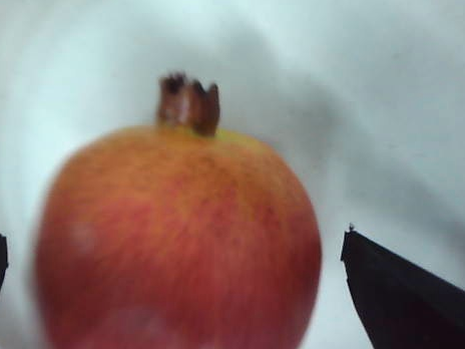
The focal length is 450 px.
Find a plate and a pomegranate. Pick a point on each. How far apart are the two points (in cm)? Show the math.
Plate: at (334, 18), depth: about 13.5 cm
Pomegranate: at (178, 249), depth: about 9.0 cm
Gap across the image: about 7.4 cm
Depth gap = 13.5 - 9.0 = 4.5 cm
Total distance = sqrt(gap across the image^2 + depth gap^2) = sqrt(7.4^2 + 4.5^2) = 8.7 cm
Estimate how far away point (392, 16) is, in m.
0.130
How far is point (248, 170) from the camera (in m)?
0.104
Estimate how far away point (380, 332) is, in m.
0.097
